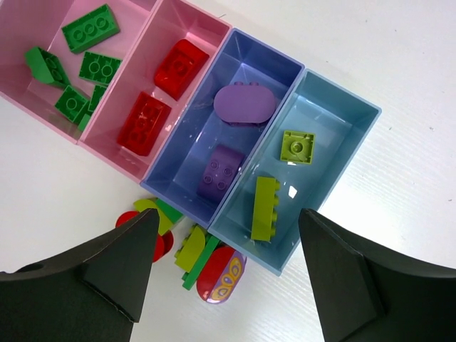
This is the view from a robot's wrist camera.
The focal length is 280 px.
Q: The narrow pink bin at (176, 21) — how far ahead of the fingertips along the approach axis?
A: It's 23.2 cm.
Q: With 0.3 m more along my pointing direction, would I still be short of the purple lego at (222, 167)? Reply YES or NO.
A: NO
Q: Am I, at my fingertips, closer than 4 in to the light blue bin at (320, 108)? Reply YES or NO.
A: NO
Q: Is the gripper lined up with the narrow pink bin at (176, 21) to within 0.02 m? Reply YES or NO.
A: NO
